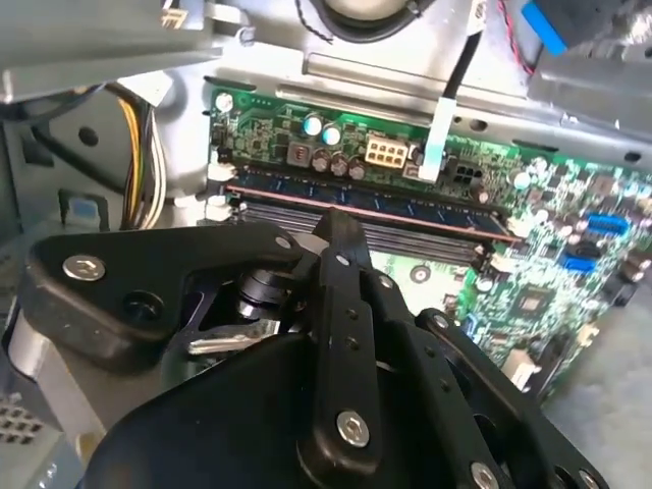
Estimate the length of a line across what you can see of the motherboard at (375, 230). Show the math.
Actual size ≈ 23.6 cm
Edges: (220, 192), (632, 295)
Apparent size = sqrt((632 - 220)^2 + (295 - 192)^2) = 425 px
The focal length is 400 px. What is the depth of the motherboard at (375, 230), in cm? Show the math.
Distance from the camera = focal length * actual size / apparent size = 400 * 23.6 / 425 = 22.2 cm
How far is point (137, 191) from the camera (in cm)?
20.9
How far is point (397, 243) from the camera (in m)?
0.218
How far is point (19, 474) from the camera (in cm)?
11.2
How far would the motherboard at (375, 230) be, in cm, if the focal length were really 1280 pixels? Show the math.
Distance from the camera = focal length * actual size / apparent size = 1280 * 23.6 / 425 = 71.1 cm
